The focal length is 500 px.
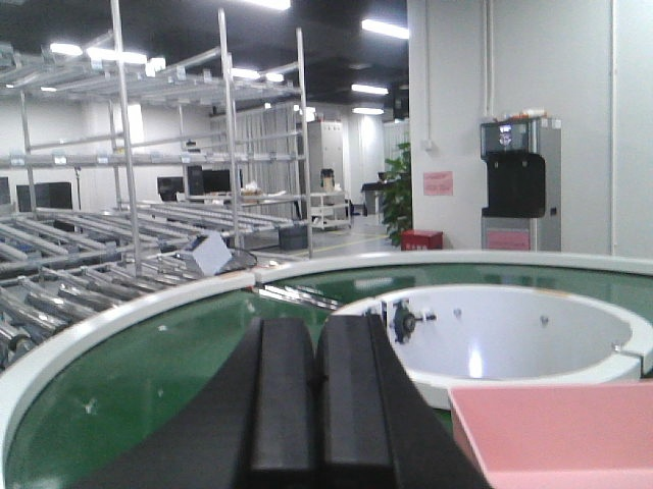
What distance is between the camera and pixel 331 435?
0.082 meters

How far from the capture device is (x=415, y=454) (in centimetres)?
7.7

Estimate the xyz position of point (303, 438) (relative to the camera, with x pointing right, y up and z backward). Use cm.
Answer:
(-0.2, -3.5, -8.3)

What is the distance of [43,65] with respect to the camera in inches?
75.36

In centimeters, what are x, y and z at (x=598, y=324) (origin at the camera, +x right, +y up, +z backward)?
(55.3, -20.1, -100.2)

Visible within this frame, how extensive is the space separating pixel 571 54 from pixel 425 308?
8.983 feet

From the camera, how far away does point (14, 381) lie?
783 millimetres

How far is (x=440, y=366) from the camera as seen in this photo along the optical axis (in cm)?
118.2

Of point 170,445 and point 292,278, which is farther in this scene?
point 292,278

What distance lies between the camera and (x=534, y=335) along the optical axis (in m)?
1.138

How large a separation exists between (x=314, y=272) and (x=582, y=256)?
81.7cm

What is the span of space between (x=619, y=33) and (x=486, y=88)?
836 mm

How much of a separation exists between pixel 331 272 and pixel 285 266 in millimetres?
145

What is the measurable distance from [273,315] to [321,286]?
27.2 cm

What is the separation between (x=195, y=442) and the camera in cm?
7.7

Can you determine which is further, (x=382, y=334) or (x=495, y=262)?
(x=495, y=262)

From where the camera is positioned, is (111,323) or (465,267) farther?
(465,267)

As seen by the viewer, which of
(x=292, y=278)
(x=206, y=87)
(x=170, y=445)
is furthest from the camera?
(x=206, y=87)

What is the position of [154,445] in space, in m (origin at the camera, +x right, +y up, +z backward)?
(-0.024, -0.033, -0.075)

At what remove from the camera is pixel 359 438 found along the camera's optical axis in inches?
3.20

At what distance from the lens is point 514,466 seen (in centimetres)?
56.1

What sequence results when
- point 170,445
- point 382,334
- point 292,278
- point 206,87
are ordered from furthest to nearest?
point 206,87 → point 292,278 → point 382,334 → point 170,445

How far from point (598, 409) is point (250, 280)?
1022 mm
